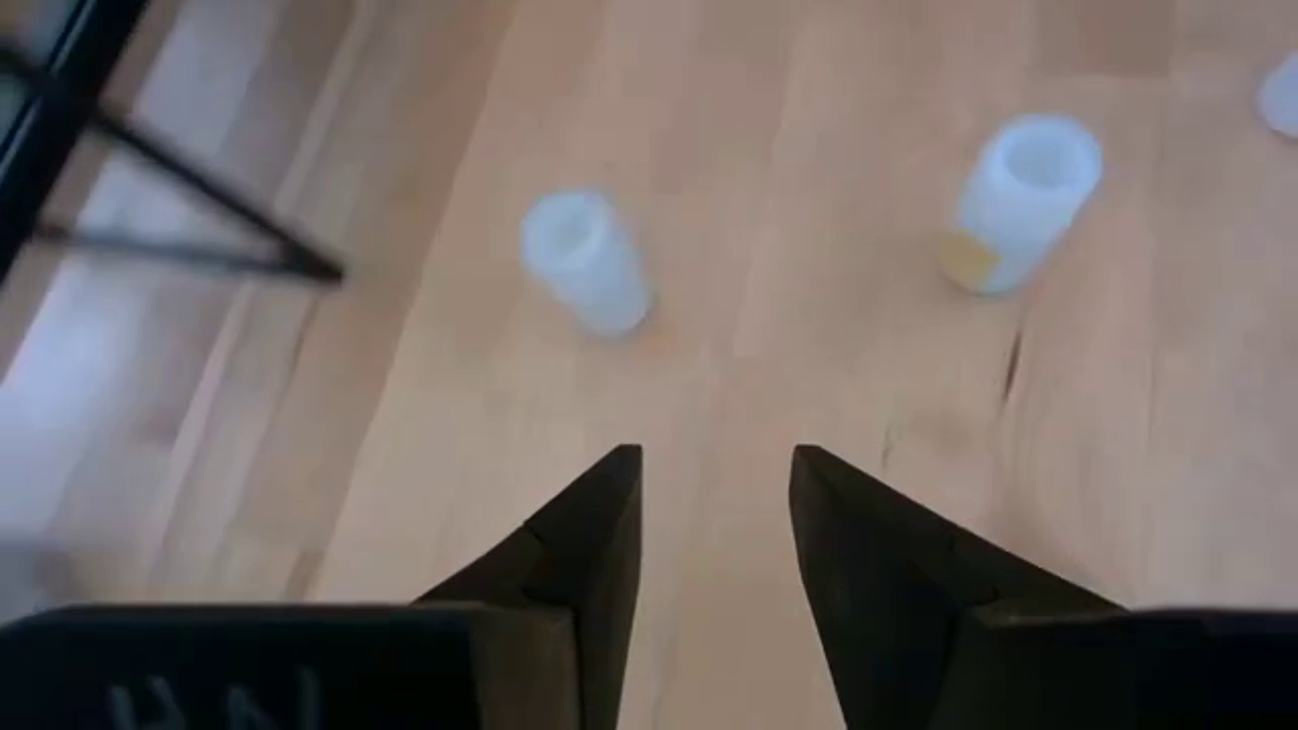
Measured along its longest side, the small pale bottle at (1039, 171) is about 6 cm.
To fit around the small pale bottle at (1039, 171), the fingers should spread 3 cm.
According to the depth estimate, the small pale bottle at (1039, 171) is 19 cm from the camera.
